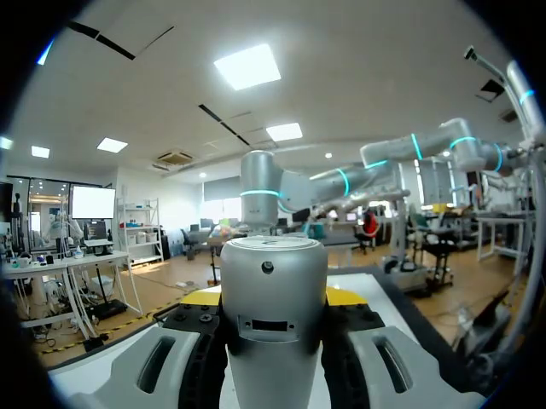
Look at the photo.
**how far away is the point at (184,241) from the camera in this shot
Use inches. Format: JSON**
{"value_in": 200.9}

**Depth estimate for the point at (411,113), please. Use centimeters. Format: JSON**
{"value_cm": 220.6}

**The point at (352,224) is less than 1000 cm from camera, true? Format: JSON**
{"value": true}

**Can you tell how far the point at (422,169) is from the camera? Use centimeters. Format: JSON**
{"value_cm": 398.7}

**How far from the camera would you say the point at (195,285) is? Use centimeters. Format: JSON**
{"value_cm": 258.4}

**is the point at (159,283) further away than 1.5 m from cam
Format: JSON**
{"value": true}

